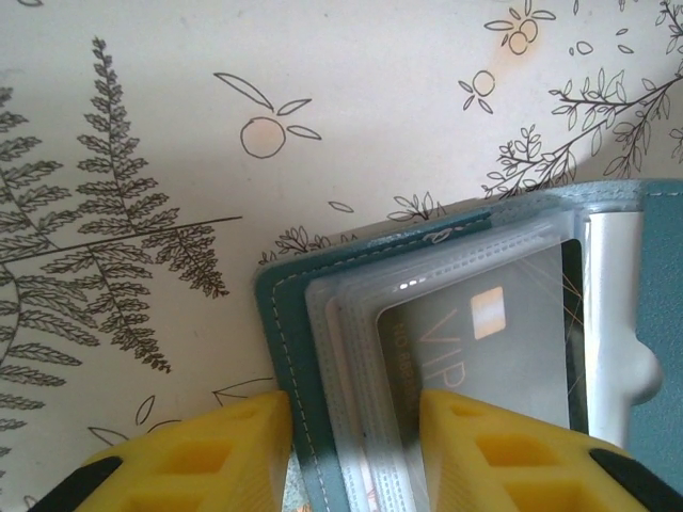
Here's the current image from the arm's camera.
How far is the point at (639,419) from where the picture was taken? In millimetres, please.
It's 115 mm away.
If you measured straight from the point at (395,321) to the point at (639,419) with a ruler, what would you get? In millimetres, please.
That's roughly 84 mm.
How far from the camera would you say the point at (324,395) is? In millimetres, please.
Depth: 92 mm.
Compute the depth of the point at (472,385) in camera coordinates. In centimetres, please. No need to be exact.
That's 10 cm.
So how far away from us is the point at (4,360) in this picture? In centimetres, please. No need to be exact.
About 7 cm.
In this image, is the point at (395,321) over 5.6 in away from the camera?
no
